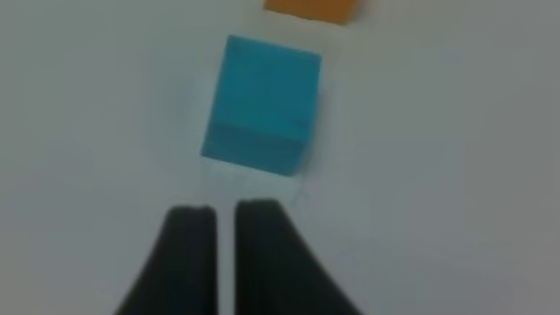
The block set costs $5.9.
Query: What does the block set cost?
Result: $5.9
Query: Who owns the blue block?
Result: Can't tell from the photo.
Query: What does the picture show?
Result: A blue block sits on a pale surface in front of a dark two-fingered gripper, with part of an orange object at the top edge.
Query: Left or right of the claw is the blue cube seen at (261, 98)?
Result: right
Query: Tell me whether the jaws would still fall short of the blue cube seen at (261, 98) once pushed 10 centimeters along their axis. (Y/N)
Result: Y
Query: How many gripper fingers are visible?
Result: There are two gripper fingers visible.
